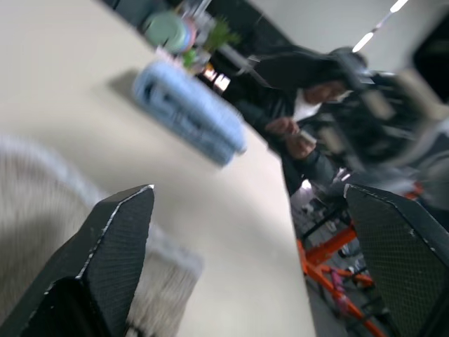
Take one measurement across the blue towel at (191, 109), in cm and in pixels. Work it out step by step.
Real size ≈ 15.9 cm
Edges: (141, 74), (245, 148)
Apparent size = sqrt((245 - 141)^2 + (148 - 74)^2) = 128 px
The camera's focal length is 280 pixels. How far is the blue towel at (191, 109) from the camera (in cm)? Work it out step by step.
Depth = focal length * real size / apparent size = 280 * 15.9 / 128 = 34.8 cm
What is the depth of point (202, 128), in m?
0.355
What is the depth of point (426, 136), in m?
0.169
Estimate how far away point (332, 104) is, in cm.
19.5
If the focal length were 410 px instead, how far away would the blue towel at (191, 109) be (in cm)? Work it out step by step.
Depth = focal length * real size / apparent size = 410 * 15.9 / 128 = 50.9 cm
